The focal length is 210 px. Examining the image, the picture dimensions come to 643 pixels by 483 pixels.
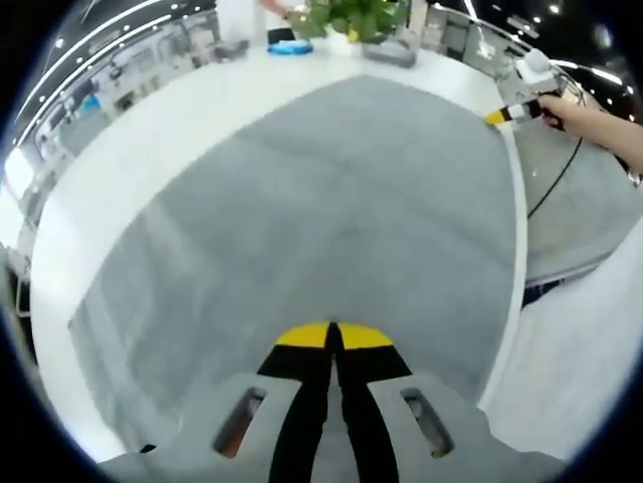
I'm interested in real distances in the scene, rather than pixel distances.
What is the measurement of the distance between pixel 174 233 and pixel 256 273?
96 mm

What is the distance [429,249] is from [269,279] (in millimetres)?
116

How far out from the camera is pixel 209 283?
13.0 cm

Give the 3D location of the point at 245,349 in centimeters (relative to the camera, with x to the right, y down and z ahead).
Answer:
(-4.9, 6.4, 10.7)

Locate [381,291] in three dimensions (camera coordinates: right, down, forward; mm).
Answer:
(33, 32, 130)

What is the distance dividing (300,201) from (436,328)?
0.462 ft

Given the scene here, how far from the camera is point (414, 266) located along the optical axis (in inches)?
5.52

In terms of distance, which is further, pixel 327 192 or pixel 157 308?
pixel 327 192

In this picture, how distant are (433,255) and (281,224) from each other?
0.117 metres

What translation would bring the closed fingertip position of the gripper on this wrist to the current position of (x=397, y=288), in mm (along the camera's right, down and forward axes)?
(47, -20, 7)

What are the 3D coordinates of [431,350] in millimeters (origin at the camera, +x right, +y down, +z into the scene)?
(62, 67, 107)

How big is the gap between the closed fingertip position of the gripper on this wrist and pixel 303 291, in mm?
24

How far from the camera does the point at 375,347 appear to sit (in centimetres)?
8.4

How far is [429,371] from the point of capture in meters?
0.099

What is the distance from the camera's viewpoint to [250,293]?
127mm

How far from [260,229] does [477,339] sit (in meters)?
0.177

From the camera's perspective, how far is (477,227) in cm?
16.3

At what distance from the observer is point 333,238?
154 millimetres

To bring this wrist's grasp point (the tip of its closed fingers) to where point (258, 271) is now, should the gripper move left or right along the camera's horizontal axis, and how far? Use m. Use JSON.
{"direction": "left", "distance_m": 0.045}

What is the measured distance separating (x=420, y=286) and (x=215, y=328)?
136 millimetres

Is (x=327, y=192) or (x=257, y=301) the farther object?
(x=327, y=192)

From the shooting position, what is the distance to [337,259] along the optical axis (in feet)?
0.470

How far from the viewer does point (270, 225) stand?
0.525ft

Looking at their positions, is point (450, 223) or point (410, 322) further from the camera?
point (450, 223)

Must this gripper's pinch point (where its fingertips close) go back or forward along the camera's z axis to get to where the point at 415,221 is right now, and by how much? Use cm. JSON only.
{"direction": "forward", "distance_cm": 4.0}
